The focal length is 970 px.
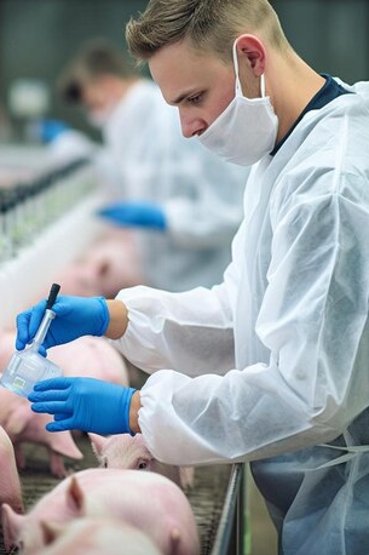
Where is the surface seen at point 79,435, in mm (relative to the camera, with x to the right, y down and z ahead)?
(-254, 380, 2343)

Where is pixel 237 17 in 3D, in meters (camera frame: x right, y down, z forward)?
(0.10, -0.47, 1.74)

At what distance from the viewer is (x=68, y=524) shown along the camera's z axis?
4.42 ft

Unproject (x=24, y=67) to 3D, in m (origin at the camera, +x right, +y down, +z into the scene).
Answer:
(-1.60, -2.11, 9.66)

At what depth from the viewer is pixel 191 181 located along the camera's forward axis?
4112 millimetres

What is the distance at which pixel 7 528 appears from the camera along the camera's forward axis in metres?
1.65

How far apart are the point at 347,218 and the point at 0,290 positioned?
1.15m

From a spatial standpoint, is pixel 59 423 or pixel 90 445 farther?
pixel 90 445

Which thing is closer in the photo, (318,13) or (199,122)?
(199,122)

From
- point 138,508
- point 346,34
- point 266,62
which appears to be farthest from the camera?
point 346,34

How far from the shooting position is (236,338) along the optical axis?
1910 millimetres

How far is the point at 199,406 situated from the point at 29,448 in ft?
2.70

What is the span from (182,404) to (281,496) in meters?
0.42

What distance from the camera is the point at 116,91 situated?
15.5 ft

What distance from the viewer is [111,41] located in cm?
943

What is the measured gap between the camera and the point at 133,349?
2.09 meters

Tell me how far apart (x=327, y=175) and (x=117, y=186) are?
3463 mm

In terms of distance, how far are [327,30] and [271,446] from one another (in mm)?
8166

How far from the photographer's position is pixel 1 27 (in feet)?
31.6

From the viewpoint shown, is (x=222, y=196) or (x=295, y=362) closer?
(x=295, y=362)

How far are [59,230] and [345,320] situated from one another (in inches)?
81.4

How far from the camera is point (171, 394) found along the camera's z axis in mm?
1637

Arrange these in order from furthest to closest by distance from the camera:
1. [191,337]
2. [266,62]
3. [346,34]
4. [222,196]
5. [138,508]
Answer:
[346,34] → [222,196] → [191,337] → [266,62] → [138,508]
